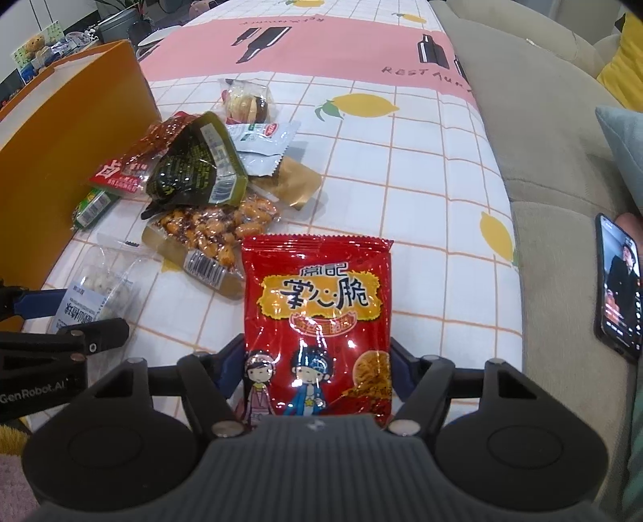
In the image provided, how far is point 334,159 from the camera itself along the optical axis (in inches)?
9.18

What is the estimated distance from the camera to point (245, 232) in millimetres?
182

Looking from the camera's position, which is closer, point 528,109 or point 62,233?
point 62,233

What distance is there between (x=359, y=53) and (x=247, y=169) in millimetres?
292

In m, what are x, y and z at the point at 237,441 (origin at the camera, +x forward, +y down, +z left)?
(0.051, 0.033, 0.015)

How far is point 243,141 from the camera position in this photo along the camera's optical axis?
205 millimetres

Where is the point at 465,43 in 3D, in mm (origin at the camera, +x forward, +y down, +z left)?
(392, -440, -287)

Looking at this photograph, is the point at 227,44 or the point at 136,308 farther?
the point at 227,44

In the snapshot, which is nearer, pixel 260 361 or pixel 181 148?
pixel 260 361

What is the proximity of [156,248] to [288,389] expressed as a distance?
139 millimetres

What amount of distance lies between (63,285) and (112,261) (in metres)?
0.060

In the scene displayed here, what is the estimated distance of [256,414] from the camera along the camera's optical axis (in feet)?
0.381

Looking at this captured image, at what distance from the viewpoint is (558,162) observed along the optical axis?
250 mm

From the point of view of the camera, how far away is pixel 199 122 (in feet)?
0.594

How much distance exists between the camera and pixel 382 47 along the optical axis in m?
0.345

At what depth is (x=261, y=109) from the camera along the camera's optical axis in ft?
0.774

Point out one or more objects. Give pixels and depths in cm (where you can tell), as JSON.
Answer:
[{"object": "small pastry", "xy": [245, 102], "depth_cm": 23.0}, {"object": "sofa", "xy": [543, 121], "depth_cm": 28.2}, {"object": "phone", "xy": [617, 281]}, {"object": "red crisp bag", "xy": [318, 309], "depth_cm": 13.1}]

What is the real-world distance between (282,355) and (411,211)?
143 millimetres
